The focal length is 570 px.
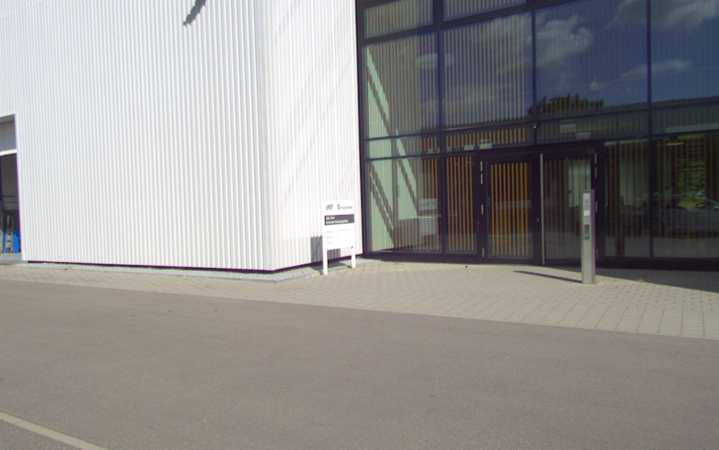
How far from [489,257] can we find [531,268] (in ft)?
4.26

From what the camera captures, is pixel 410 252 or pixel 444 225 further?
pixel 410 252

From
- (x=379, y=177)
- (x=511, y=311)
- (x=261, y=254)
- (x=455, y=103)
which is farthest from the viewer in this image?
(x=379, y=177)

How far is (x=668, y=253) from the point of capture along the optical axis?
11757 mm

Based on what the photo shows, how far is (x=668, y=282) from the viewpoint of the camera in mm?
9742

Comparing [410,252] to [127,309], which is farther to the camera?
[410,252]

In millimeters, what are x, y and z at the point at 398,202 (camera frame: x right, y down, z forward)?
(928, -535, 14128)

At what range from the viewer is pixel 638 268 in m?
11.7

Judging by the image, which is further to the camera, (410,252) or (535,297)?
(410,252)

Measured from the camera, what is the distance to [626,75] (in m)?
11.8

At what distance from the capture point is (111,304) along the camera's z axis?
9.02 metres

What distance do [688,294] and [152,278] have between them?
31.8 feet

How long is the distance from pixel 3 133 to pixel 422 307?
15.9 m

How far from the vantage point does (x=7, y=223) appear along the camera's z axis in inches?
900

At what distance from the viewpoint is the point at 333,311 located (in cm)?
783

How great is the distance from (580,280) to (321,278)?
15.3 feet

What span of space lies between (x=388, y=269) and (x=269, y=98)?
4.42 m

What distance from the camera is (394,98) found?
1667 cm

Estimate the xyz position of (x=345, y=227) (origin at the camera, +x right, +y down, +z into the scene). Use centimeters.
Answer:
(-33, 5, 1235)

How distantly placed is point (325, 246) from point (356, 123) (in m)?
4.20

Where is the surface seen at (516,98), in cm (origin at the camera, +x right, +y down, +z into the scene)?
(335, -265, 1280)

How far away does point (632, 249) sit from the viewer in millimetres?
11879

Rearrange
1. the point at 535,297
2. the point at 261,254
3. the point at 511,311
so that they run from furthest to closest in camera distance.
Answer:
the point at 261,254 → the point at 535,297 → the point at 511,311
